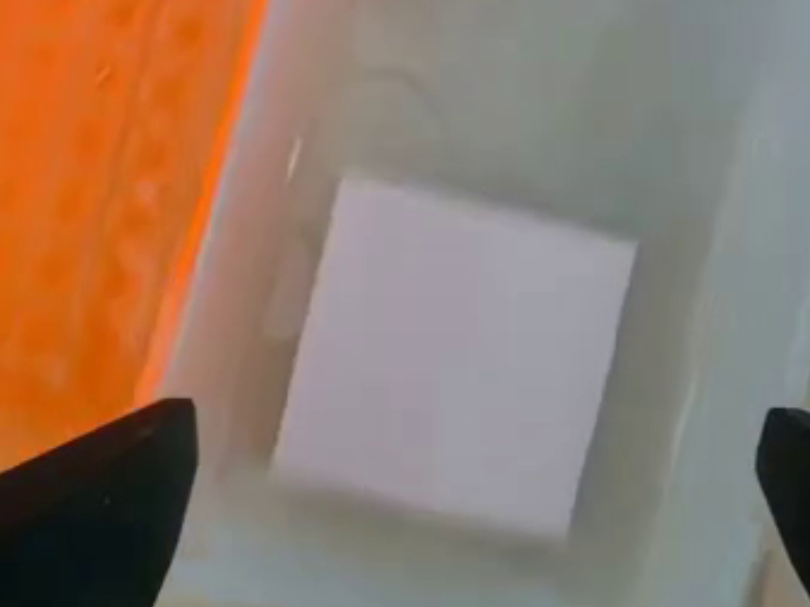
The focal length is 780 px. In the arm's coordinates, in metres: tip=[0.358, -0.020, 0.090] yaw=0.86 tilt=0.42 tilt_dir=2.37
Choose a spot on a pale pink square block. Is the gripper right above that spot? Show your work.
Pale pink square block: pixel (458, 351)
Spot straight below the gripper: (441, 410)
Error right in the picture ≈ 0.005 m
Error up in the picture ≈ 0.016 m
Picture right, in the arm's axes = (cos(yaw), sin(yaw)) = (cos(0.86), sin(0.86)) = (0.652, 0.758)
Picture up, in the arm's axes = (-sin(yaw), cos(yaw)) = (-0.758, 0.652)
Move = error right × picture right + error up × picture up = 0.005 × (0.652, 0.758) + 0.016 × (-0.758, 0.652) = (-0.009, 0.014) m
Target = tip + move = (0.358, -0.020) + (-0.009, 0.014) = (0.349, -0.006) m
Length of the move = √((-0.009)² + 0.014²) = 0.017 m
Lined up (within 0.02 m)? 0.017 < 0.02, so yes
